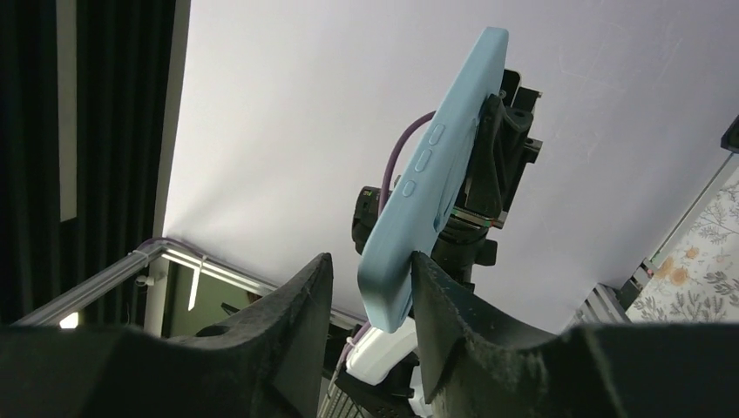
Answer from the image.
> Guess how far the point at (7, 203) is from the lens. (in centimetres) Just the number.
169.9
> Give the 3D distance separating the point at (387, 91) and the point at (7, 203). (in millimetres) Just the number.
1984
